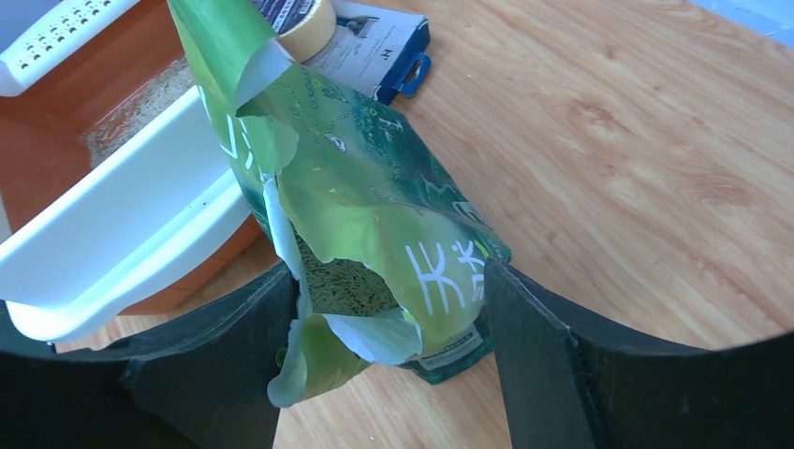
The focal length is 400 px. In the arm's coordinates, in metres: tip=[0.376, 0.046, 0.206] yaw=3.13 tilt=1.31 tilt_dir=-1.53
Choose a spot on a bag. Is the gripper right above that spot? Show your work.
Bag: pixel (384, 240)
Going straight down, the gripper lands at: (376, 270)
Offset right in the image ~ 0.006 m
Offset up in the image ~ 0.008 m
Image right, in the arm's axes = (cos(yaw), sin(yaw)) = (cos(3.13), sin(3.13)) = (-1.000, 0.012)
Image up, in the arm's axes = (-sin(yaw), cos(yaw)) = (-0.012, -1.000)
Move = offset right * image right + offset up * image up = 0.006 * (-1.000, 0.012) + 0.008 * (-0.012, -1.000) = (-0.006, -0.008) m
Target = tip + move = (0.376, 0.046) + (-0.006, -0.008) = (0.370, 0.038) m
Length of the move = sqrt((-0.006)**2 + (-0.008)**2) = 0.010 m
Lined up (within 0.02 m)? 0.010 < 0.02, so yes
